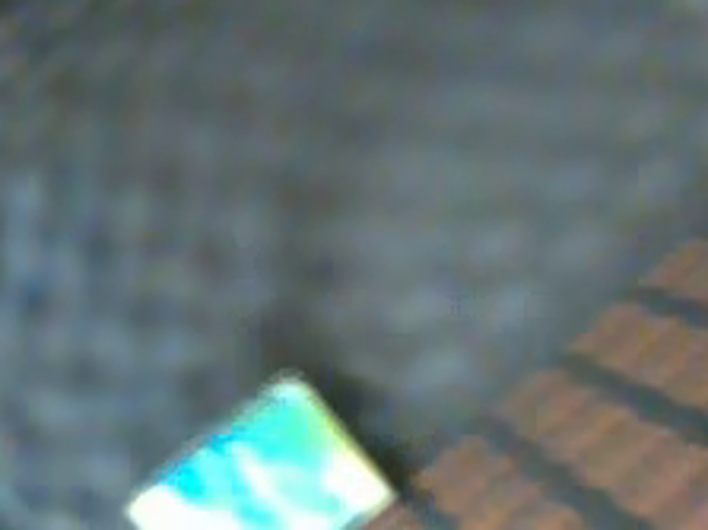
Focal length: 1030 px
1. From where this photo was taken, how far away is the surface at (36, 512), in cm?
37.1 cm
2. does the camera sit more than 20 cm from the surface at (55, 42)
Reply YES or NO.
YES
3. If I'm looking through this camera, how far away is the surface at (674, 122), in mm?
401 mm
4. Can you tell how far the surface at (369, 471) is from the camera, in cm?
36.9 cm
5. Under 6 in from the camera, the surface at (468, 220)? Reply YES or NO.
NO
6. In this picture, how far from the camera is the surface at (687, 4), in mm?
399 mm
